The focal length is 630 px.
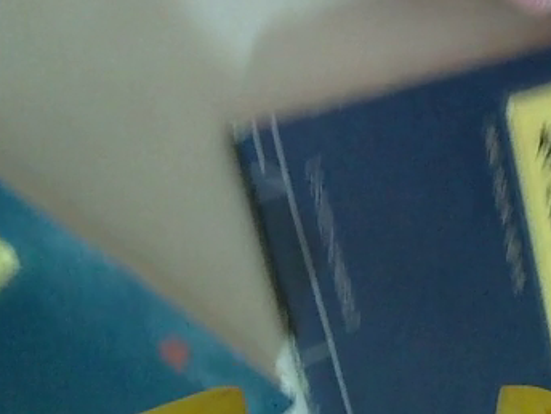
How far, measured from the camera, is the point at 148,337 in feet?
0.512

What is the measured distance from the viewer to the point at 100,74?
0.163 m

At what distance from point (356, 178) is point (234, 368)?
2.42 inches

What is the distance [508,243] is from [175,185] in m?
0.107

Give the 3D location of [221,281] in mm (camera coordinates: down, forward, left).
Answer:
(20, 178, 14)

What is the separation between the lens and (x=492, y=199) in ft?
0.641

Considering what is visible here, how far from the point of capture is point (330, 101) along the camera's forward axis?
18.3cm

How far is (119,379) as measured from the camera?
0.156 meters

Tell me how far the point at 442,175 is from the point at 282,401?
81 millimetres

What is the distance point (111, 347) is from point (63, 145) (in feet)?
0.165

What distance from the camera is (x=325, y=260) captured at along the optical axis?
0.180m

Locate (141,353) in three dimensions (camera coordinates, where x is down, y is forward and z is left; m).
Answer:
(0.035, 0.156, 0.031)

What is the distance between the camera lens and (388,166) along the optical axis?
0.183 metres

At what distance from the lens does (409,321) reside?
0.625ft

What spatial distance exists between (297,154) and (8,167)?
0.232 feet

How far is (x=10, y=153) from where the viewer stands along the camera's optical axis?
0.158 meters

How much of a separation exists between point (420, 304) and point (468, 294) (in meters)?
0.018

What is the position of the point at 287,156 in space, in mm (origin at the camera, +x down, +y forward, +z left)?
(-14, 173, -4)
